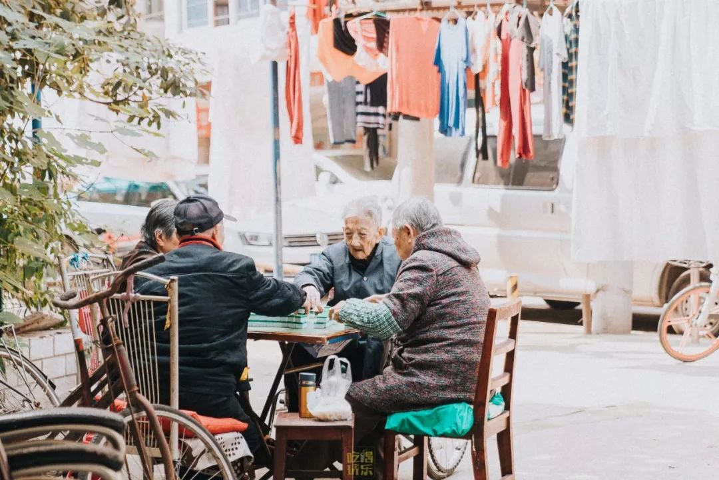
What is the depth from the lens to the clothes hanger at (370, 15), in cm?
1575.2
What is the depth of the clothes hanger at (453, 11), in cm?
1596.0
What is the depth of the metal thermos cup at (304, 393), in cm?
837.4
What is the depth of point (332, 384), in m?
8.436
